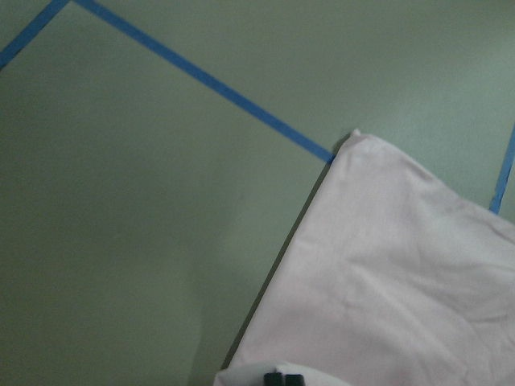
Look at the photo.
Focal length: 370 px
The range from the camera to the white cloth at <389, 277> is 0.295 m.
